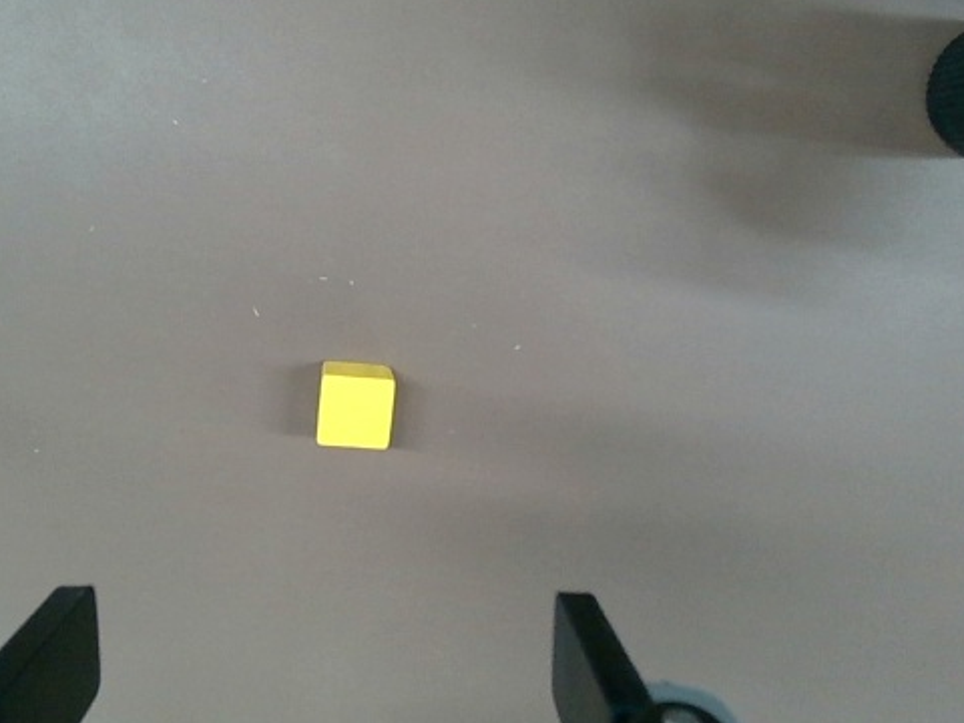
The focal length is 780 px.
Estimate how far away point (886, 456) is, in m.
0.605
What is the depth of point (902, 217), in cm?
57.4
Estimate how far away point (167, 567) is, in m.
0.595
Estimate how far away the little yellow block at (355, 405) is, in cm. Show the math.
Physical size ≈ 4.9 cm
Opposite edges: (321, 402), (393, 409)
Apparent size = sqrt((393 - 321)^2 + (409 - 402)^2) = 72 px
Distance = focal length * physical size / apparent size = 780 * 4.9 / 72 = 53.1 cm
